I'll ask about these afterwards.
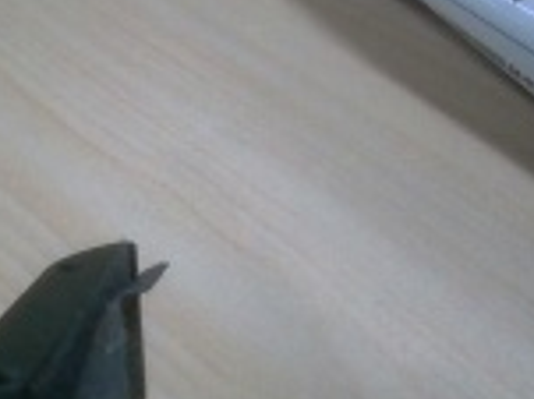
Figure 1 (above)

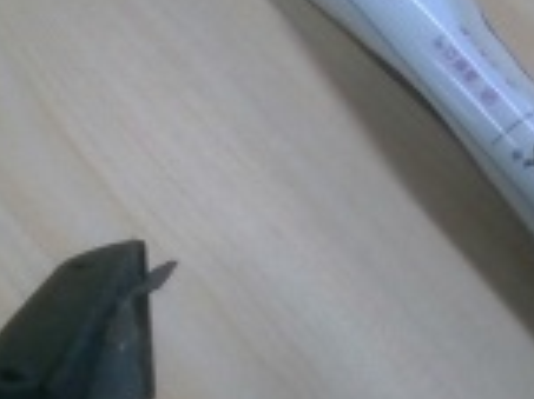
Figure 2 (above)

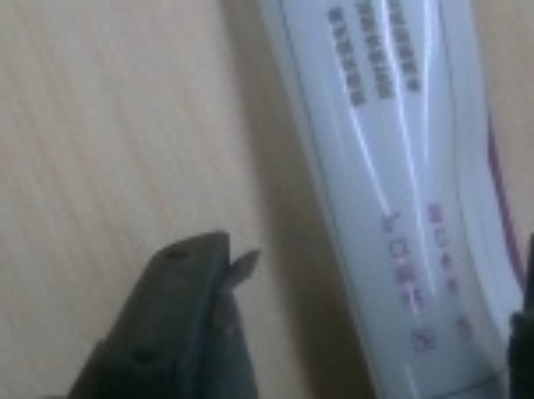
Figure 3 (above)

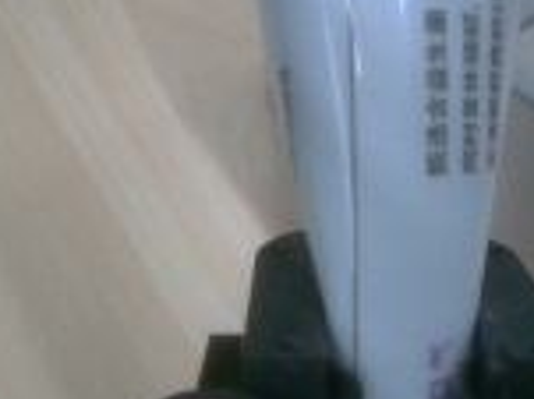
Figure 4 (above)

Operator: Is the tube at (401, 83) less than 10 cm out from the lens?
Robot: Yes
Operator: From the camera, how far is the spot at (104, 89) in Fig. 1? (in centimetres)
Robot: 18.4 cm
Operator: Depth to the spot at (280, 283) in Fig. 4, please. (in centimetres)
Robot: 8.7 cm
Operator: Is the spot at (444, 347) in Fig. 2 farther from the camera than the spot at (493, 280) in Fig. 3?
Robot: Yes
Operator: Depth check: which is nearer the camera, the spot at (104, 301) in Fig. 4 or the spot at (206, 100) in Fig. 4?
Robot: The spot at (104, 301) in Fig. 4
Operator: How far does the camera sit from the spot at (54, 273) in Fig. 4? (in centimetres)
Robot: 27.5 cm
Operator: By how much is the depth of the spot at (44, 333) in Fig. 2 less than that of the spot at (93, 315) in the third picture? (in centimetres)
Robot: 5.7 cm
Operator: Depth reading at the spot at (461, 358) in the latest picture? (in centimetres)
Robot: 7.9 cm
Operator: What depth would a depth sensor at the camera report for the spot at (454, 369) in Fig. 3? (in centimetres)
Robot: 10.7 cm
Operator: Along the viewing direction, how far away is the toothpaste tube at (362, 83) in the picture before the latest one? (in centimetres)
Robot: 11.3 cm
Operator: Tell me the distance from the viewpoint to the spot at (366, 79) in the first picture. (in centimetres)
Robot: 17.6 cm
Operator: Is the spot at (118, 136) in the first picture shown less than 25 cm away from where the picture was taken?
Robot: Yes
